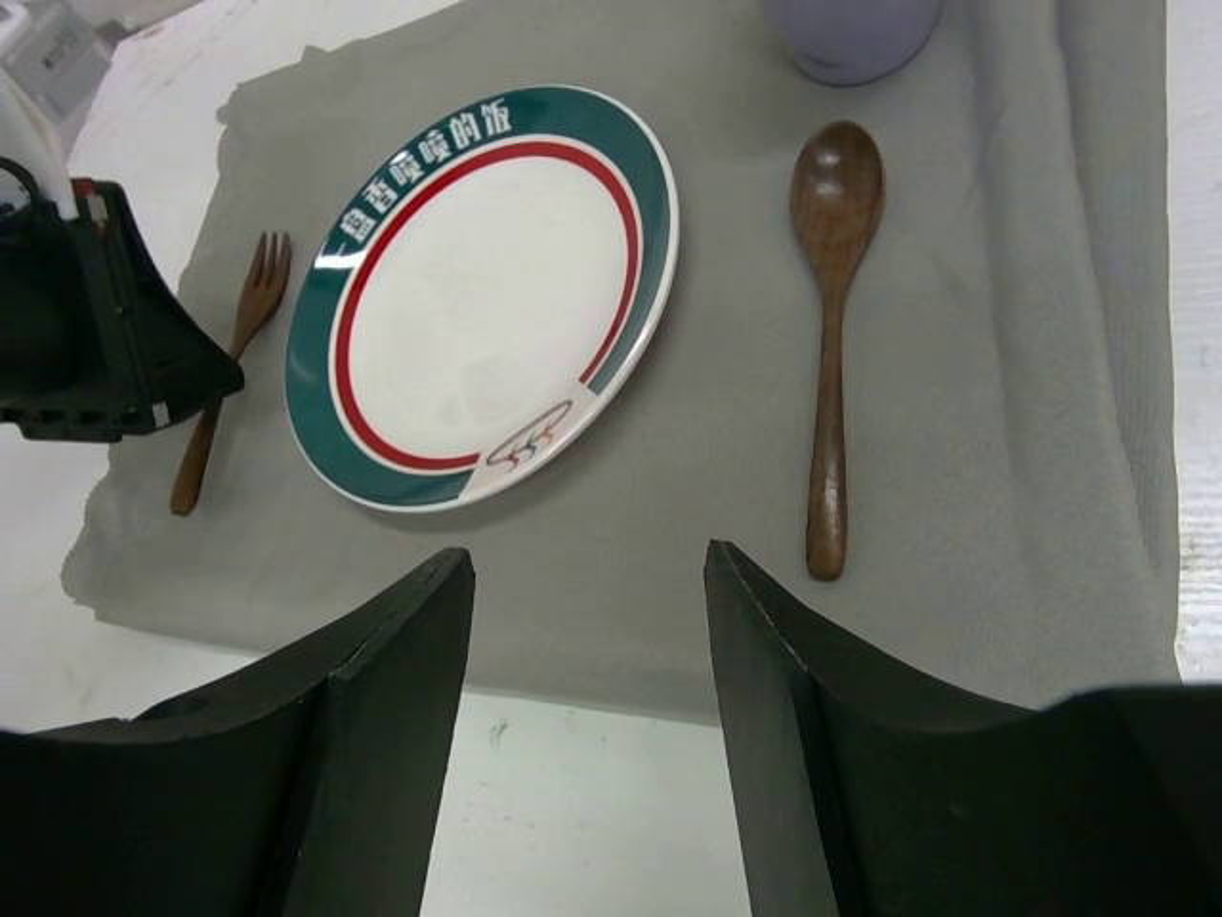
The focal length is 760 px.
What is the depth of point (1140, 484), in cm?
20.4
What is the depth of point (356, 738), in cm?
8.2
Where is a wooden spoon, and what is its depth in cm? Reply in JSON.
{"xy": [833, 344], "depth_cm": 24.7}
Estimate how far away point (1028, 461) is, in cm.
21.7
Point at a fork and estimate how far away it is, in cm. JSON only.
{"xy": [258, 298], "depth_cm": 40.5}
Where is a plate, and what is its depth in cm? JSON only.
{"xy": [478, 287], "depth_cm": 33.7}
